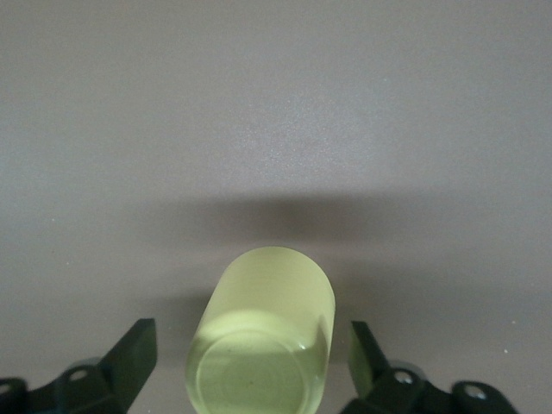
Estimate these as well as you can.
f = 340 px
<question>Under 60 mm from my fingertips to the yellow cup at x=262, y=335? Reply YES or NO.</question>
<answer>YES</answer>
